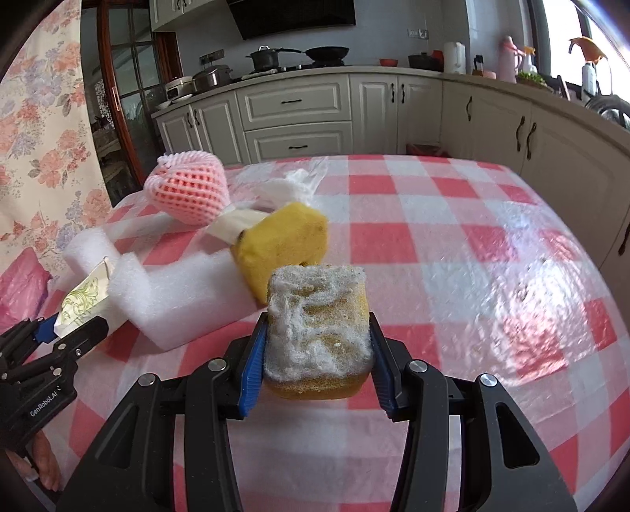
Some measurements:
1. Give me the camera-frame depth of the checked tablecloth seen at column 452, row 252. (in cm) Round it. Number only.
19
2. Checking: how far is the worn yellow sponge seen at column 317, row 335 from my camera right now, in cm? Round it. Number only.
10
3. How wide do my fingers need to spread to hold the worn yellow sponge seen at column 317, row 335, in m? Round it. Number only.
0.04
